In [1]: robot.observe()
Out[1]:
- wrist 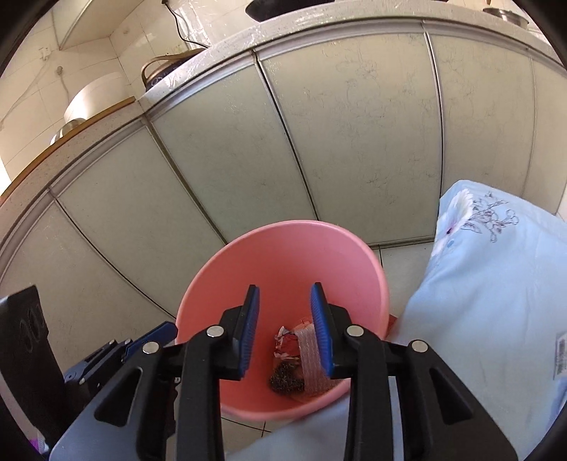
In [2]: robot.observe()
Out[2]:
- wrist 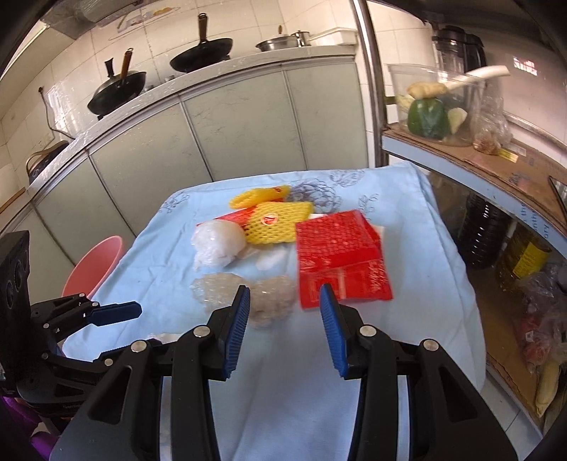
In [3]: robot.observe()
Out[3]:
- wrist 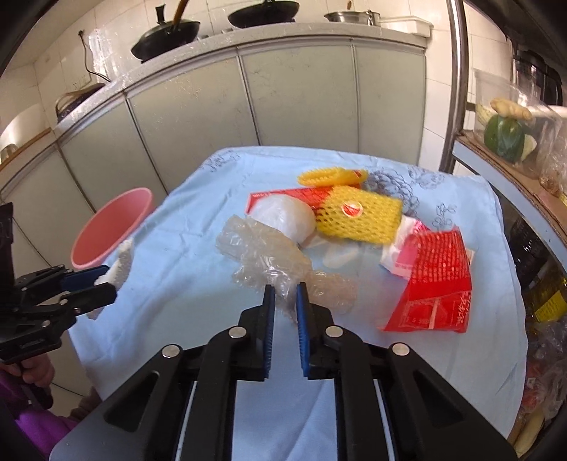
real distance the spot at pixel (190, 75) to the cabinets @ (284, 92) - 312 millimetres
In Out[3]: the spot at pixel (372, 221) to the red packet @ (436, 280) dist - 85 millimetres
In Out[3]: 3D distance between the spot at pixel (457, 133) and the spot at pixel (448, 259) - 388 millimetres
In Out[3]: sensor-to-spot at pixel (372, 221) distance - 184 millimetres
